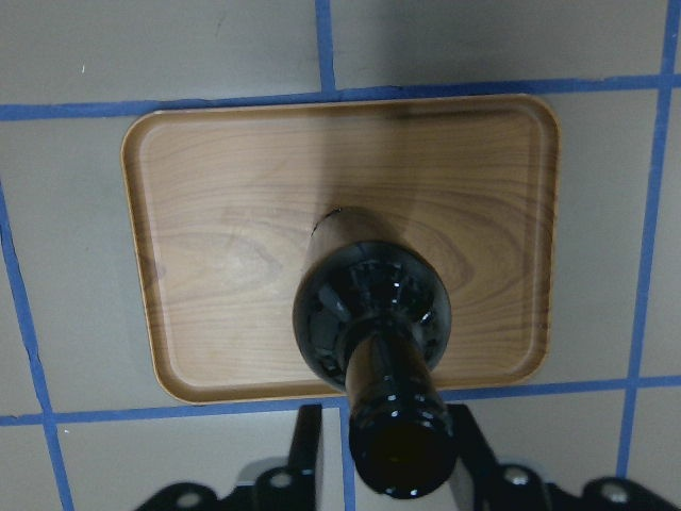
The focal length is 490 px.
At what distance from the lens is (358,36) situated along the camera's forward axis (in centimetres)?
33.4

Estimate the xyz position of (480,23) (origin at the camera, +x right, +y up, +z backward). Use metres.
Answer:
(0.092, 0.157, -0.335)

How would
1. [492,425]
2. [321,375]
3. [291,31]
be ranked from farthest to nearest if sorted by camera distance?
1. [492,425]
2. [291,31]
3. [321,375]

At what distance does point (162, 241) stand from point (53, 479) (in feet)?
0.77

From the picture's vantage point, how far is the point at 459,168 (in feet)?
1.17

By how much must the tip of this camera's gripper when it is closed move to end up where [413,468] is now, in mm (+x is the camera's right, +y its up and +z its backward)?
(6, 3, 32)

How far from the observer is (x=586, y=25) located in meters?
0.34

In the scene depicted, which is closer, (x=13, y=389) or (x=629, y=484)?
(x=629, y=484)

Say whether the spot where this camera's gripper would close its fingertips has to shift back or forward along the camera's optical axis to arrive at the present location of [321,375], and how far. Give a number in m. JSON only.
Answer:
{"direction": "forward", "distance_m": 0.038}

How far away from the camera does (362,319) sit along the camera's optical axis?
18.8 cm

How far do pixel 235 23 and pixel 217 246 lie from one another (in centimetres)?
15.4

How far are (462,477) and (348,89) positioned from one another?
276 millimetres

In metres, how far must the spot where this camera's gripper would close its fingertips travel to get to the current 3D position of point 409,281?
0.07

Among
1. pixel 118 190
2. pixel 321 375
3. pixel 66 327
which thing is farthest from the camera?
pixel 66 327

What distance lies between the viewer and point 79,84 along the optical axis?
33.5 centimetres

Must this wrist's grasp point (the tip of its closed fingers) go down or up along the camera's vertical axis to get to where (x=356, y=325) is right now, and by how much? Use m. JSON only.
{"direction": "up", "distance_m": 0.032}

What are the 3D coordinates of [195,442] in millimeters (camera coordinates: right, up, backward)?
(-125, -156, -409)

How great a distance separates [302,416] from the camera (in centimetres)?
15.0

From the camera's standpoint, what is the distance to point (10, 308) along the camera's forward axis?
373mm

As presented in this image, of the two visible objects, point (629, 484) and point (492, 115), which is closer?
point (629, 484)

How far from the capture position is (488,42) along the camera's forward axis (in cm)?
33.8

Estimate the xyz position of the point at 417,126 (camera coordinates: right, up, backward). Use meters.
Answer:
(0.051, 0.091, -0.349)

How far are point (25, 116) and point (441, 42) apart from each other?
0.29m

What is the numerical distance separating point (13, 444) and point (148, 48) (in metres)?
0.34

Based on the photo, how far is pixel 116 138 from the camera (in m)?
0.34

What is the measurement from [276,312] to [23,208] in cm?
19.7

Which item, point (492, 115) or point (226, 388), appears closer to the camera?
point (492, 115)
